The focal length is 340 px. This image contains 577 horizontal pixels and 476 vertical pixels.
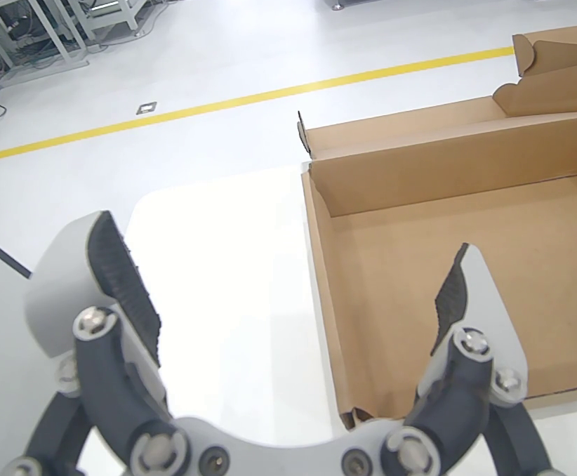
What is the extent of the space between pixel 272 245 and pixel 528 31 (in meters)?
2.568

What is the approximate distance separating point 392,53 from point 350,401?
2353 millimetres

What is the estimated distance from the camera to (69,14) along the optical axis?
3033mm

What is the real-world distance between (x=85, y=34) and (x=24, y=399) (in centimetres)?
381.6

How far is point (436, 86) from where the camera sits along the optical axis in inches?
70.04

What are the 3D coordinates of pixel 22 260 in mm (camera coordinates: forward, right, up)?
(1517, -1247, -105)

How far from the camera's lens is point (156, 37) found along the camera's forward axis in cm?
299.6

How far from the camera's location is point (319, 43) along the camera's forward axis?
232.3 cm

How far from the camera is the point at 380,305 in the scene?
29.0 centimetres

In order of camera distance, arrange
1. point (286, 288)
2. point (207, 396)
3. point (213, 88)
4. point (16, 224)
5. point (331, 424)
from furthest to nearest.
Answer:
point (213, 88)
point (16, 224)
point (286, 288)
point (207, 396)
point (331, 424)

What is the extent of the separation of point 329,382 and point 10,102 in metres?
3.723

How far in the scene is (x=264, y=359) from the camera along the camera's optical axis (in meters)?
0.289

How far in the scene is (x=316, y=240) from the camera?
260 millimetres

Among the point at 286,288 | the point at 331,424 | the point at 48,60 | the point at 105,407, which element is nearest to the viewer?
the point at 105,407

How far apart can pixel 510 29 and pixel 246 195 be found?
2514 millimetres

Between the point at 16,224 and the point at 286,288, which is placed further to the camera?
the point at 16,224

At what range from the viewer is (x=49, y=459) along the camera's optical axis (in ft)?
0.225

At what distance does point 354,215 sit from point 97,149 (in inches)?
83.04

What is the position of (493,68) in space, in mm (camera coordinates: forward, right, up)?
(1792, 1131, 936)

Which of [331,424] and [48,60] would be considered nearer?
[331,424]

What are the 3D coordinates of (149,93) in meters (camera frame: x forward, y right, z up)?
(2.312, -0.985, 1.019)

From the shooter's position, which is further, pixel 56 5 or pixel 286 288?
pixel 56 5

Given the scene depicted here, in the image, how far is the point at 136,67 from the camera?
266.3 cm
